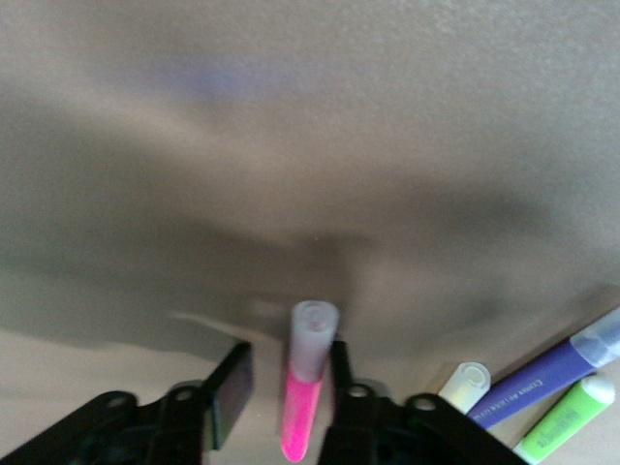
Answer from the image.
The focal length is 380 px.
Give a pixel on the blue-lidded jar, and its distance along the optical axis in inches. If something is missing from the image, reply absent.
absent

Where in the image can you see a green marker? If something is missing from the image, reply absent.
<567, 418>

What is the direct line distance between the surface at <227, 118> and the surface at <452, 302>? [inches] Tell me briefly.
4.0in or so.

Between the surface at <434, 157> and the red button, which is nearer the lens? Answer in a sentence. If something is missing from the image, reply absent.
absent

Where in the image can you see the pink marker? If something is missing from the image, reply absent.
<302, 408>

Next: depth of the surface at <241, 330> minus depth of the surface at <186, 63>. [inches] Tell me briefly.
Around 2.5in deeper.

